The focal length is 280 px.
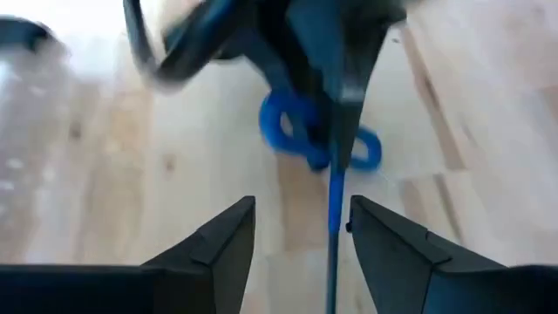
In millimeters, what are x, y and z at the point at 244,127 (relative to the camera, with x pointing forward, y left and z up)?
(211, 27, 23)

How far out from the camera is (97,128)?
236 mm

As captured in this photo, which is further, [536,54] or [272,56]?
[536,54]

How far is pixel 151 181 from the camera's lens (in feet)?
0.680

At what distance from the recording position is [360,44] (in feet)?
0.395

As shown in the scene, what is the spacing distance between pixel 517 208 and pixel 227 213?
0.169m

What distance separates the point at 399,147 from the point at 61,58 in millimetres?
326

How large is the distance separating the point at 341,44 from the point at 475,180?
124mm

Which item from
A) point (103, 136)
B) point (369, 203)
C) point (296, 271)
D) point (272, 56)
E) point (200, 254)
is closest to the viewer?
point (200, 254)

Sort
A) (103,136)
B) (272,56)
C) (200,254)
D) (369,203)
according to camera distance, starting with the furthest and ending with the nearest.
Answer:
(103,136), (272,56), (369,203), (200,254)

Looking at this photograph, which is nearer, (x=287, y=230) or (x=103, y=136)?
(x=287, y=230)

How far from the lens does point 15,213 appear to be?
218 millimetres

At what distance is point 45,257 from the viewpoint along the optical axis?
0.198 meters

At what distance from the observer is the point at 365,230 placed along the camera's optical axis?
0.296ft

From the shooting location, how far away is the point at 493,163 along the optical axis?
0.562 ft

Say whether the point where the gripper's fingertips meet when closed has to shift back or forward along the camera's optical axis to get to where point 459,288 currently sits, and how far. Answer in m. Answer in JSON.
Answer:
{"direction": "back", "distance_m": 0.058}

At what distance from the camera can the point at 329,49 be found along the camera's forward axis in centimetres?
11.5

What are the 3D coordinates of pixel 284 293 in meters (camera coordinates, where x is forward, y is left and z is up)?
(0.164, -0.002, -0.078)

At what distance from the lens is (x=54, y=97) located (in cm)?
26.0

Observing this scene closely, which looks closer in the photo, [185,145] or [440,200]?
[440,200]

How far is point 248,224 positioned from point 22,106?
300 millimetres

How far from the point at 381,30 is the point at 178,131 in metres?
0.161

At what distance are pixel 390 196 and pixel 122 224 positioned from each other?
0.182 m

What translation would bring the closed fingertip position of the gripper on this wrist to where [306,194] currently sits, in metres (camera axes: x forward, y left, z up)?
(0.074, -0.006, -0.004)

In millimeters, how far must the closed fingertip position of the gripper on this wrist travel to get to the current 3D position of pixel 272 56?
71

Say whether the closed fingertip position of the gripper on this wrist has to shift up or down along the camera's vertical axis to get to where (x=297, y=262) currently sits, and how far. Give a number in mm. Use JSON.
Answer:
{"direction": "down", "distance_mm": 43}

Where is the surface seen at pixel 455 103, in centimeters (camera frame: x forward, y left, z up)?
(19.0, -11.9, 3.8)
